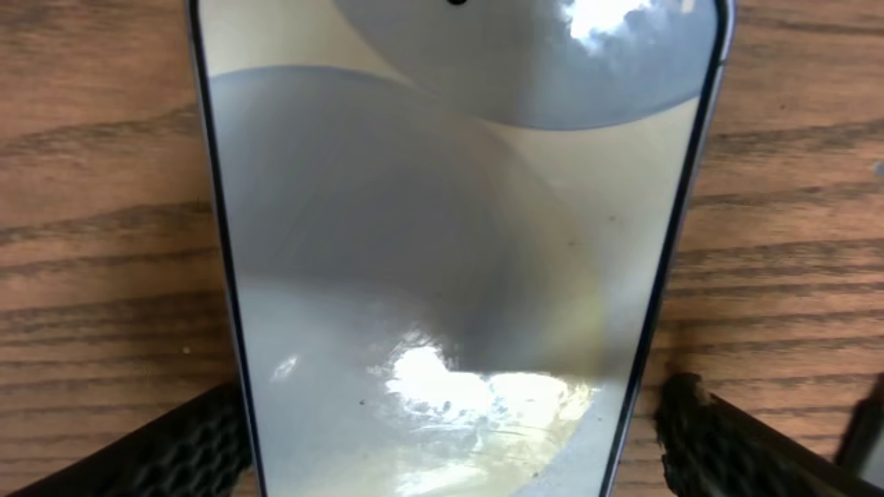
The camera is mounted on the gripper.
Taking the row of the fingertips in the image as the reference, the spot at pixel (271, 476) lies below it.
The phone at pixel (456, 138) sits 2.3 inches from the gripper's fingertips.
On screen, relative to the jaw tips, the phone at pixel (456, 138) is higher.
